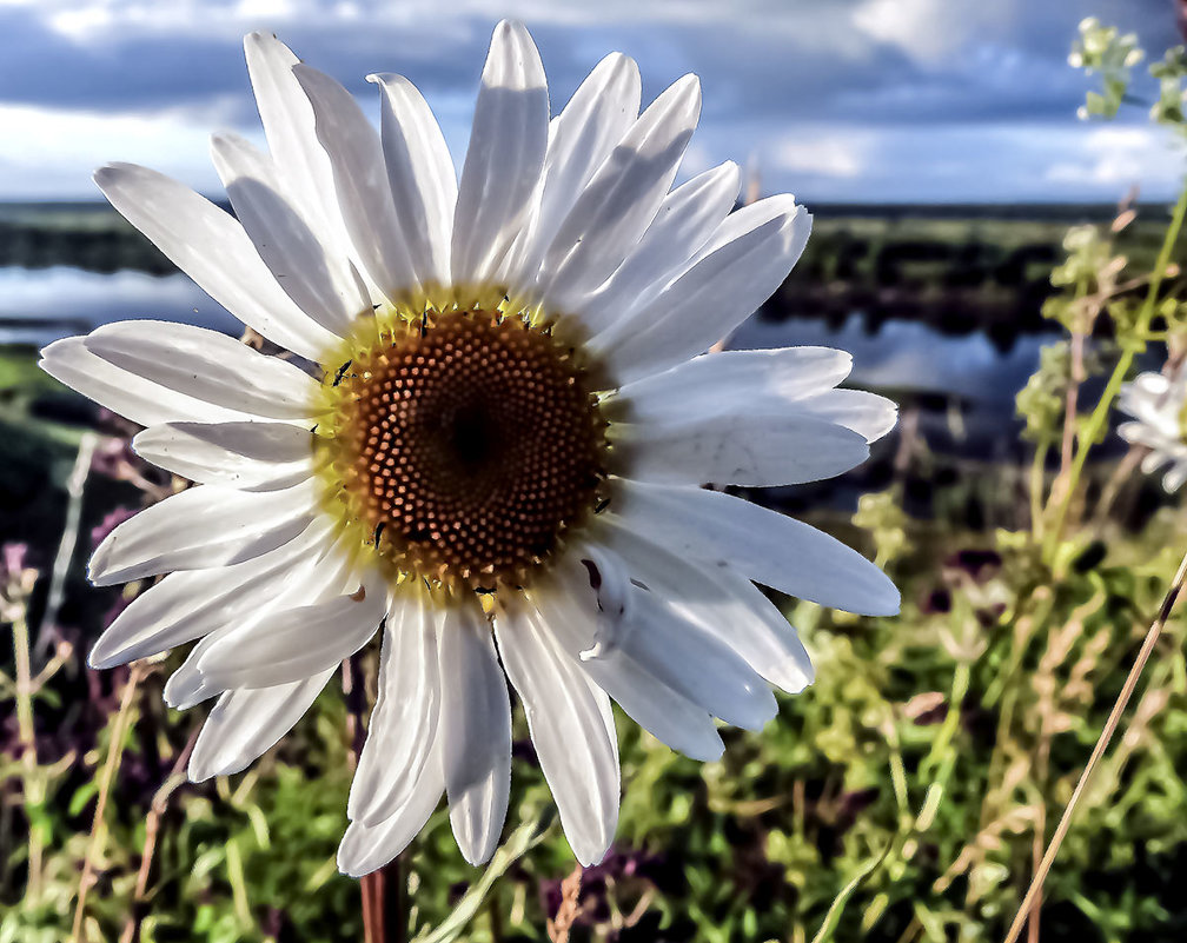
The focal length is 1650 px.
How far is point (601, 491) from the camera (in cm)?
9.6
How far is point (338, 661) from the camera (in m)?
0.082
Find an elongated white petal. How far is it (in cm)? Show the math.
Position in the image: (756, 544)
Edge pixels: (618, 492), (896, 599)
Size in pixels = sqrt((896 - 618)**2 + (599 - 492)**2) = 298 px
True size ~ 1.6 cm
Distance from the camera = focal length * true size / size in pixels = 1650 * 1.6 / 298 = 8.9 cm
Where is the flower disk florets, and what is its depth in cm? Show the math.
Position in the image: (461, 443)
Edge pixels: (363, 326), (554, 549)
Size in pixels = sqrt((554 - 363)**2 + (549 - 326)**2) = 294 px
True size ~ 1.7 cm
Distance from the camera = focal length * true size / size in pixels = 1650 * 1.7 / 294 = 9.5 cm
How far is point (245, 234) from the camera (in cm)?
8.4
